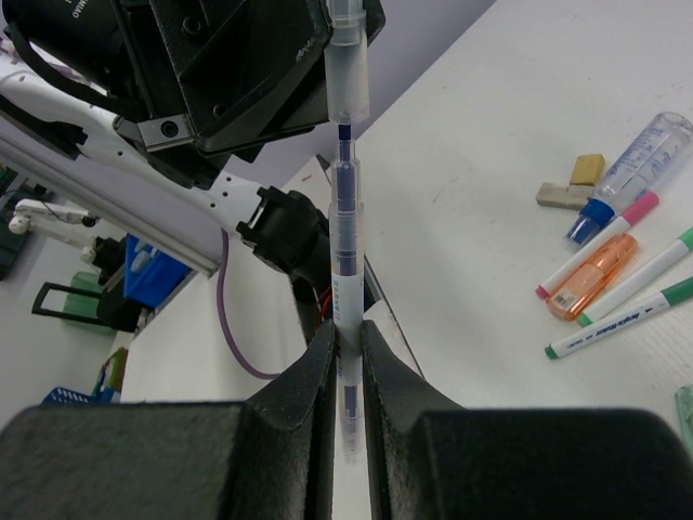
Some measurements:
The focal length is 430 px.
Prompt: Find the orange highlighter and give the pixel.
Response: (590, 277)

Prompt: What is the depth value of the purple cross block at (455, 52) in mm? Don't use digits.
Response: not in frame

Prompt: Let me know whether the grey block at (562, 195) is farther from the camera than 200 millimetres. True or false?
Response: true

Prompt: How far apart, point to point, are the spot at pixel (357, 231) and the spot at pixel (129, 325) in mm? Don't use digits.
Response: one thousand nine hundred fifty-one millimetres

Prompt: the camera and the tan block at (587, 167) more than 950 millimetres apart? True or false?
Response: false

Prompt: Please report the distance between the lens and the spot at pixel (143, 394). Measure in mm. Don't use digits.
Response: seven hundred ninety-five millimetres

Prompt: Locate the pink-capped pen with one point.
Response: (598, 242)

